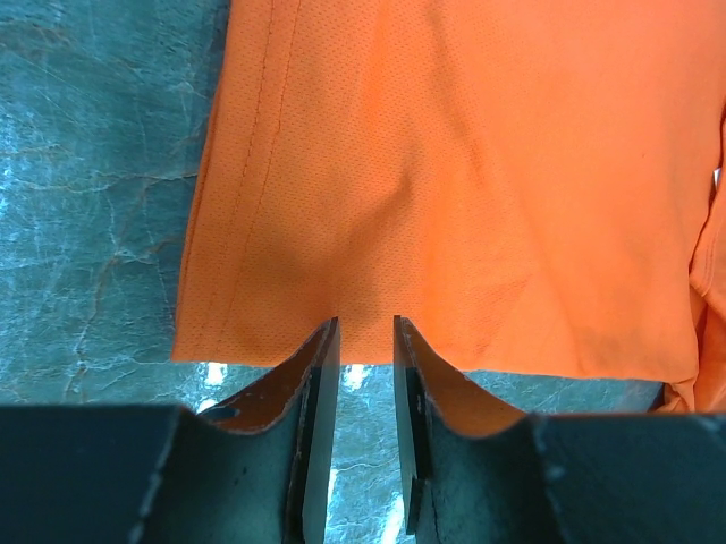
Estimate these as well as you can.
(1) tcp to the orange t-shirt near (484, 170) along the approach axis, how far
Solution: 0.066m
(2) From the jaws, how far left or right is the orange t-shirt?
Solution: Right: 0.049m
